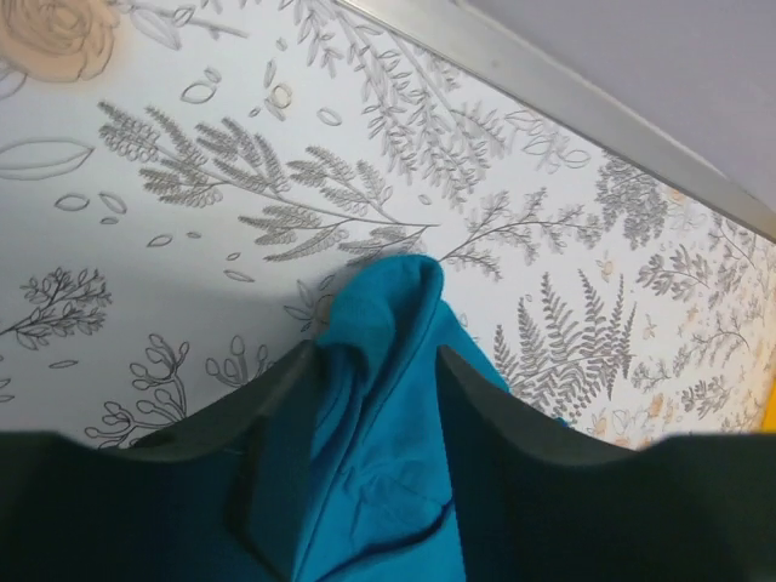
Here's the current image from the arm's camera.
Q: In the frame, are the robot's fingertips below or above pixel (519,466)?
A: In the frame, the robot's fingertips are above pixel (519,466).
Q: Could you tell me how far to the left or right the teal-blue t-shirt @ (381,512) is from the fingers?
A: I'd say 0.3 centimeters right.
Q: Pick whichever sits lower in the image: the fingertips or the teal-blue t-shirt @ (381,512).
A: The teal-blue t-shirt @ (381,512) is lower in the image.
